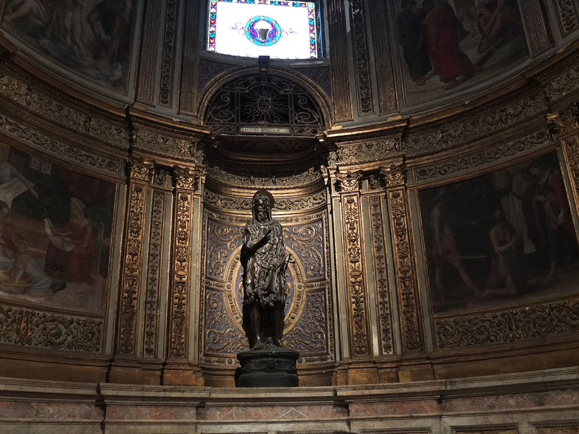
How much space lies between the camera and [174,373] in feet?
27.5

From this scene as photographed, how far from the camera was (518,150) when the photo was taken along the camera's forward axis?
886cm

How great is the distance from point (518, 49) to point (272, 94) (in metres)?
4.73

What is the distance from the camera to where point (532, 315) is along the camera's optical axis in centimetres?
801

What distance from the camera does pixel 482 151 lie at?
9.26m

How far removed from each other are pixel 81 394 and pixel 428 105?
7614 mm

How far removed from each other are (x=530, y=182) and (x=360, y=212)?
281cm

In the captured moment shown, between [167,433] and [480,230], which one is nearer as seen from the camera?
[167,433]

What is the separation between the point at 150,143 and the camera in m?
9.54

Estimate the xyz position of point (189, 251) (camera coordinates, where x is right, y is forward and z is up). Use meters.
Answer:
(-1.72, 9.21, -0.59)

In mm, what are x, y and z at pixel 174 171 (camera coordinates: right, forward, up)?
(-2066, 9621, 819)

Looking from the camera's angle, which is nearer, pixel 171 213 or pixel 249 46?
pixel 171 213

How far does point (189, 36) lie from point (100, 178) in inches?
154

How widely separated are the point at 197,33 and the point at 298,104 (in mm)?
2559

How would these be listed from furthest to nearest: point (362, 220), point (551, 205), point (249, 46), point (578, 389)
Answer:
point (249, 46), point (362, 220), point (551, 205), point (578, 389)

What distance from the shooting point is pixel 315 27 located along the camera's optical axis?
12.1 m

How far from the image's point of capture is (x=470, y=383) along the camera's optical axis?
24.8 ft

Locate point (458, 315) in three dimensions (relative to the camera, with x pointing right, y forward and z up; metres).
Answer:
(2.69, 8.69, -1.57)

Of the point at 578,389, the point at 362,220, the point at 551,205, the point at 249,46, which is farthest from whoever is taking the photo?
the point at 249,46

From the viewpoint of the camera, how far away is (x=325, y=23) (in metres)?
11.9

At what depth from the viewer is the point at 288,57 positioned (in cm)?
1176

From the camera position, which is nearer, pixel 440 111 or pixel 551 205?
pixel 551 205

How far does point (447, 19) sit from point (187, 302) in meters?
7.24
